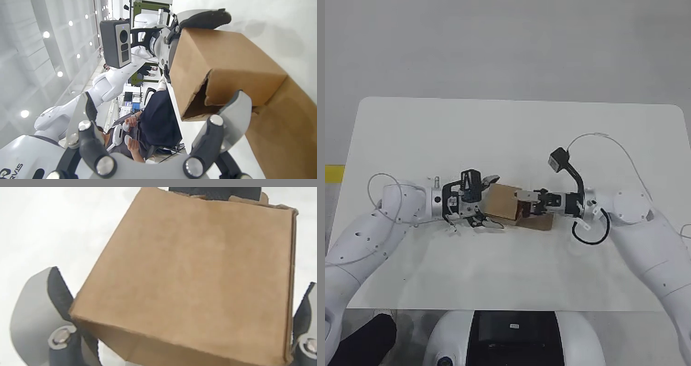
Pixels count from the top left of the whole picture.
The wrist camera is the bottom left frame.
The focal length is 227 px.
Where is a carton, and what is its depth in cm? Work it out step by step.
Position in the image: (191, 280)
Edges: (90, 273), (290, 304)
Size in the image = √((290 − 90)² + (304 − 273)²) = 202 px
Actual size ≈ 8.1 cm
Depth = focal length × actual size ÷ size in the image = 227 × 8.1 ÷ 202 = 9.1 cm
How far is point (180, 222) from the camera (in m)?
0.107
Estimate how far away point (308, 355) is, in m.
0.080
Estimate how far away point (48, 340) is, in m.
0.081
